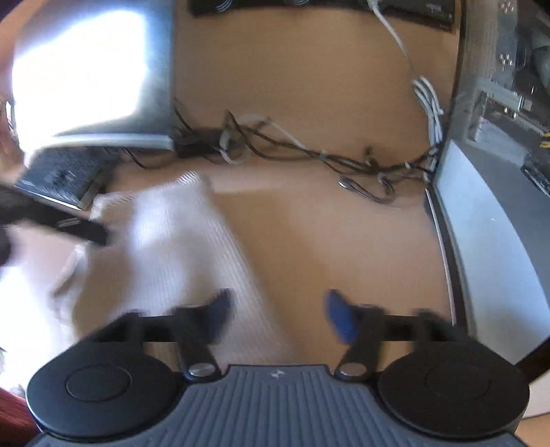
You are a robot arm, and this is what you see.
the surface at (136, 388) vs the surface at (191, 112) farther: the surface at (191, 112)
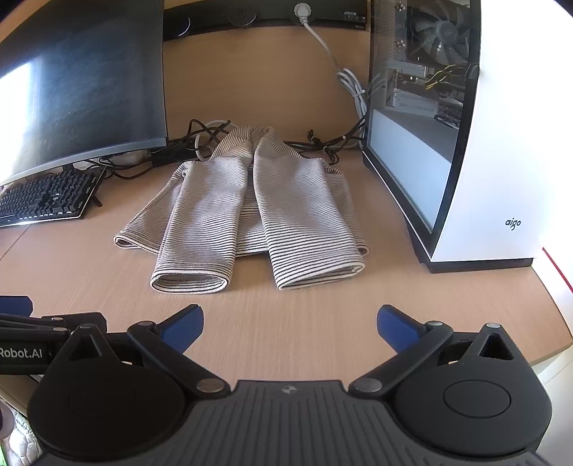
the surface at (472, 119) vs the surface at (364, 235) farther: the surface at (364, 235)
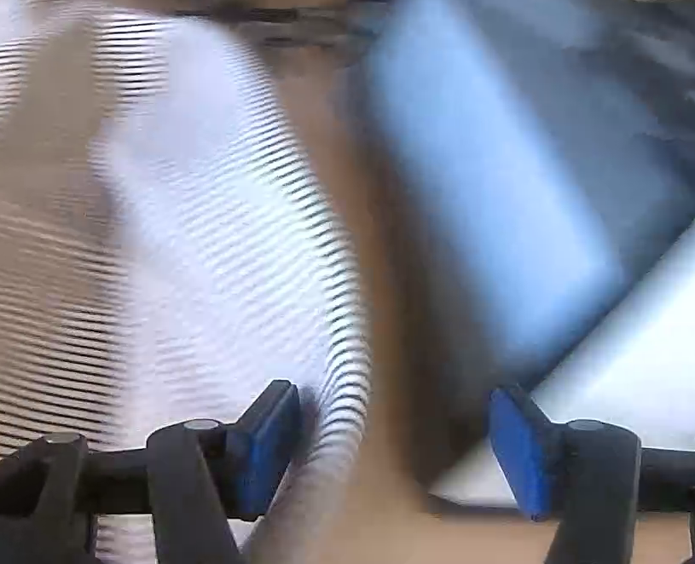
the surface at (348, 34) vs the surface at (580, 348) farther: the surface at (348, 34)
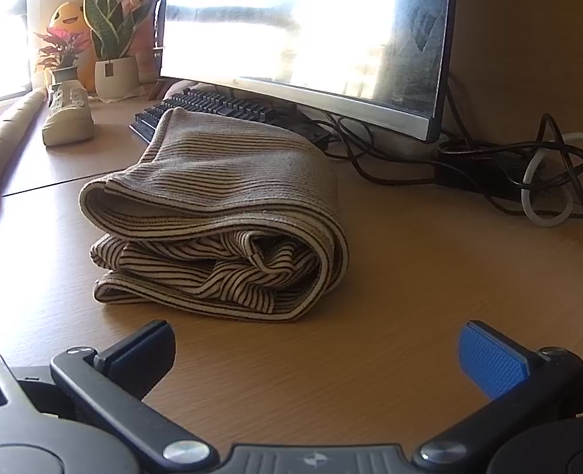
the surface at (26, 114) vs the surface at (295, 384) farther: the surface at (26, 114)
